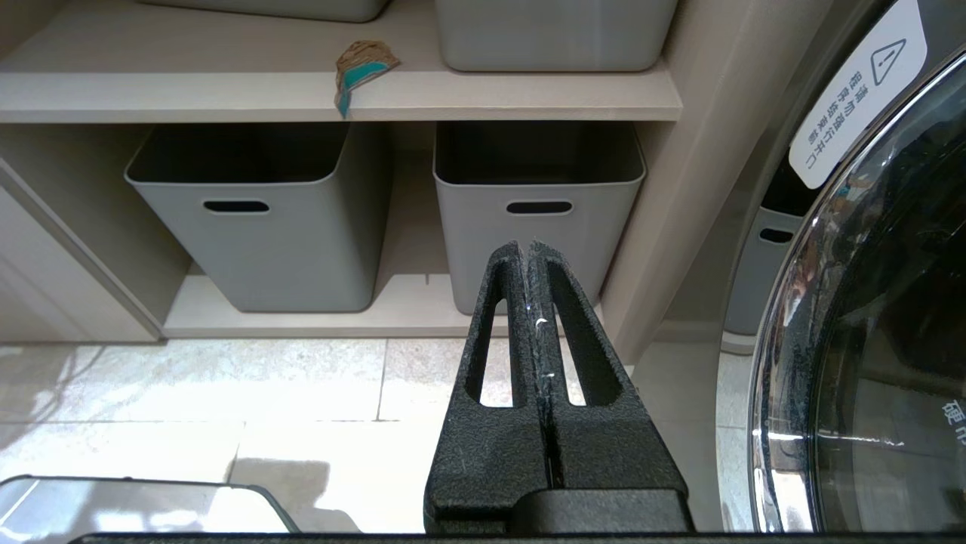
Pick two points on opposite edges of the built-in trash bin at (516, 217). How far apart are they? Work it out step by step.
Actual span: about 23.5 cm
Edge pixels: (441, 217), (626, 217)
Span in pixels = 626 - 441 = 185 px
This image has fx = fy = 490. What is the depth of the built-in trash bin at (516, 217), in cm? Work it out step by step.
Distance from the camera = focal length * actual span / span in pixels = 490 * 23.5 / 185 = 62.2 cm
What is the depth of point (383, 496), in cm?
67.8
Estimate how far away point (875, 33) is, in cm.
24.8
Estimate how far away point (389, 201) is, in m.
0.966
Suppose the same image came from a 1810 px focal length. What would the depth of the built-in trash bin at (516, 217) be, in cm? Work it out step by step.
Distance from the camera = focal length * actual span / span in pixels = 1810 * 23.5 / 185 = 229.9 cm
